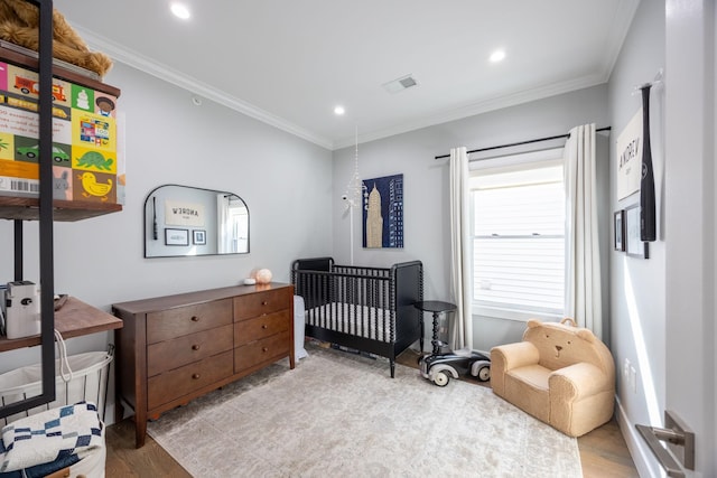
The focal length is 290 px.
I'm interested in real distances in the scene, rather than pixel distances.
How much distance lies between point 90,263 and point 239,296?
98 centimetres

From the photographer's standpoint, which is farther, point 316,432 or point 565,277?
point 565,277

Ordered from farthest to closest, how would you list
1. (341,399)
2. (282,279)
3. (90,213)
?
(282,279) > (341,399) > (90,213)

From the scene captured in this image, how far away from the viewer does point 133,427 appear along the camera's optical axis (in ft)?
6.60

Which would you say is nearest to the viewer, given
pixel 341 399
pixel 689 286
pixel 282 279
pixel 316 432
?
pixel 689 286

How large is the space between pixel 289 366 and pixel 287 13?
9.27 ft

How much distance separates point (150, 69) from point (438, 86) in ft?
7.63

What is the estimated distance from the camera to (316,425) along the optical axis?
6.50ft

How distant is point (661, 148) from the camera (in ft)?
4.36

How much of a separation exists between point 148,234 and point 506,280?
3.18 metres

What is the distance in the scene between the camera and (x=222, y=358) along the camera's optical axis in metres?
2.24

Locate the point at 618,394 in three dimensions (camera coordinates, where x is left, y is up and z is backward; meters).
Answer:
(-1.80, -1.08, -2.03)

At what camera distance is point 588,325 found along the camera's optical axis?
2.31 meters

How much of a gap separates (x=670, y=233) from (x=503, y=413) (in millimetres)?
2025

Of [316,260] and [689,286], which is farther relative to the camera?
[316,260]

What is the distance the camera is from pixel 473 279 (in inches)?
121

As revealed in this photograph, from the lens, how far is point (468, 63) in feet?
7.43

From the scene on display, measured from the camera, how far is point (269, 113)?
10.2 feet

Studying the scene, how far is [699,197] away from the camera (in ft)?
1.53

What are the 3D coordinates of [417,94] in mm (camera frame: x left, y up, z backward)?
(-551, 1353, -2746)

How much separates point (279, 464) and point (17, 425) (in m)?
1.18

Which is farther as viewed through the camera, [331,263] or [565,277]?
[331,263]

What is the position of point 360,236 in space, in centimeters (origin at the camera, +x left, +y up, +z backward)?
(-2, 3, -380)
